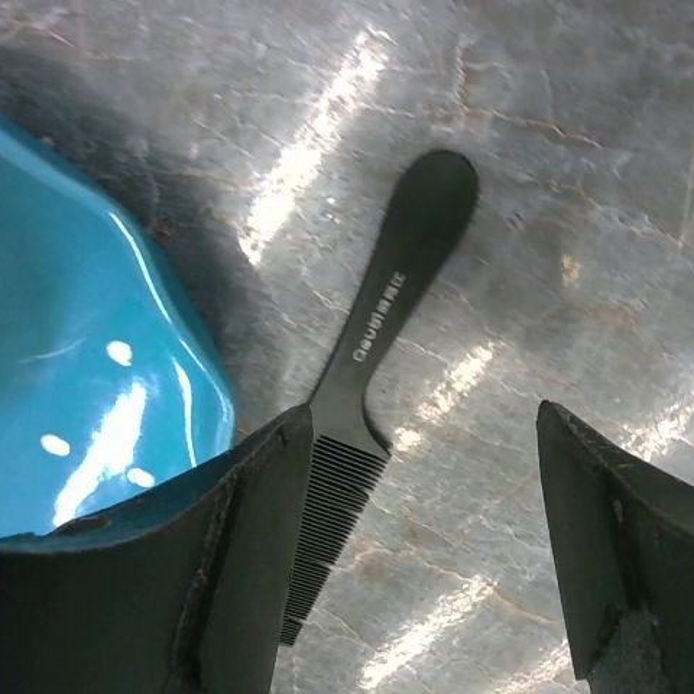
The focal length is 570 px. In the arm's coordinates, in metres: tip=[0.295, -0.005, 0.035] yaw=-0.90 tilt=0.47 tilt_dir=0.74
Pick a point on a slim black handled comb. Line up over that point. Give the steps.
Slim black handled comb: pixel (433, 201)
Where the gripper would land: (428, 374)
Gap right in the picture ≈ 0.002 m
Gap up in the picture ≈ 0.052 m
Picture right, in the arm's axes = (cos(yaw), sin(yaw)) = (cos(-0.90), sin(-0.90)) = (0.622, -0.783)
Picture up, in the arm's axes = (-sin(yaw), cos(yaw)) = (0.783, 0.622)
Move = gap right × picture right + gap up × picture up = 0.002 × (0.622, -0.783) + 0.052 × (0.783, 0.622) = (0.042, 0.031) m
Goal = tip + move = (0.295, -0.005) + (0.042, 0.031) = (0.337, 0.026) m
Distance to move = √(0.042² + 0.031²) = 0.052 m
Lined up to begin with (within 0.02 m)? 0.052 ≥ 0.02, so no
